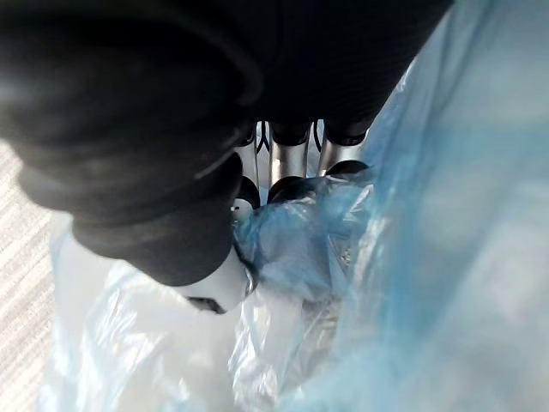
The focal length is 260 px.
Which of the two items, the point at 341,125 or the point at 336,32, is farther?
the point at 341,125

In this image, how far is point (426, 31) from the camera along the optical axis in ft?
0.224

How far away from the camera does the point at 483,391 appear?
17.5 cm

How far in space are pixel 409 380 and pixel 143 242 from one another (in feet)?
0.652

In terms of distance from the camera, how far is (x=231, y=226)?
0.084 metres

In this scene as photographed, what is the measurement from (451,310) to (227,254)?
0.169 metres

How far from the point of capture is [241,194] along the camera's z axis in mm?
122

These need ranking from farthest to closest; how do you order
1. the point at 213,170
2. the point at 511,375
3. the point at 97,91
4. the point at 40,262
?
the point at 40,262 > the point at 511,375 > the point at 213,170 > the point at 97,91

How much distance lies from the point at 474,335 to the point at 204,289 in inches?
7.52

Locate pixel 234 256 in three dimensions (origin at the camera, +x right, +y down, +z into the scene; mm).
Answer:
(-13, 16, 101)

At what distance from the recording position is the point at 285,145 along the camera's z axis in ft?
0.432

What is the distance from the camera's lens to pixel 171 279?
0.085 meters

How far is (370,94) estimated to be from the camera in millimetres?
81

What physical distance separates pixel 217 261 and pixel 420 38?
0.290 feet

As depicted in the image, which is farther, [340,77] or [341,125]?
[341,125]

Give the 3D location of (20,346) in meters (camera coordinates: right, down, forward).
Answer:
(-0.436, 0.230, 0.452)

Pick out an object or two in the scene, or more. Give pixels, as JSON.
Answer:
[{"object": "blue film", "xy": [291, 245]}]

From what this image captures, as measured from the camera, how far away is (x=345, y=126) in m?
0.111
